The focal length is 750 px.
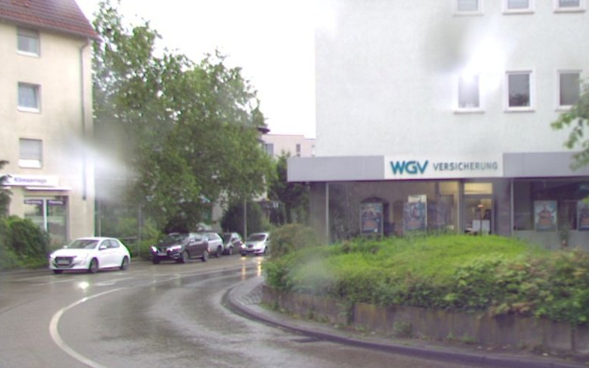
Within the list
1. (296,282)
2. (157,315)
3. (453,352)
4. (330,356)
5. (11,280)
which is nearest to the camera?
(453,352)

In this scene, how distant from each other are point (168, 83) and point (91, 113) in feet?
23.0

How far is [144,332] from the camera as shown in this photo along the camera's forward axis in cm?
1393

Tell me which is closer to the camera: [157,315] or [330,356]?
[330,356]

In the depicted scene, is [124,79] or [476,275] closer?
[476,275]

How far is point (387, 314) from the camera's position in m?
11.3

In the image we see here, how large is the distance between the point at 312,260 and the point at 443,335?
6904mm

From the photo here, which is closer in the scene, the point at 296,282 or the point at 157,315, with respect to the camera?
the point at 296,282

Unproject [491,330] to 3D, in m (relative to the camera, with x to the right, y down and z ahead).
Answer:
(2.55, 1.85, 9.40)

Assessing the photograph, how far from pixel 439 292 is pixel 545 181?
437 inches

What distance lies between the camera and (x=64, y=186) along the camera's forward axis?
3967cm

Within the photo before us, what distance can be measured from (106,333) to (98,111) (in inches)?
1321

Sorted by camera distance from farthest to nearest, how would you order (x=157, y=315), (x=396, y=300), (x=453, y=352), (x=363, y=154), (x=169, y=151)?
1. (x=169, y=151)
2. (x=363, y=154)
3. (x=157, y=315)
4. (x=396, y=300)
5. (x=453, y=352)

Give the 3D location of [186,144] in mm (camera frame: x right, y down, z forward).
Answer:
(-8122, -2915, 59288)

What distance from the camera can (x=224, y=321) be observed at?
16.1m

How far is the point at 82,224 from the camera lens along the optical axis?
40287 millimetres

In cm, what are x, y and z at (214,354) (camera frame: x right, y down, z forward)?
(-116, 243, 1113)

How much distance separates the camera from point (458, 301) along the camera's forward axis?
9.95m

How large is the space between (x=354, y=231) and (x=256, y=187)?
3352 centimetres

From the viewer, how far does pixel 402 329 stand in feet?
35.6

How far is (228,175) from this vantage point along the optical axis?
51867 mm

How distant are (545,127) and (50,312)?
13.8m

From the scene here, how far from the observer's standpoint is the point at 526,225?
2302cm
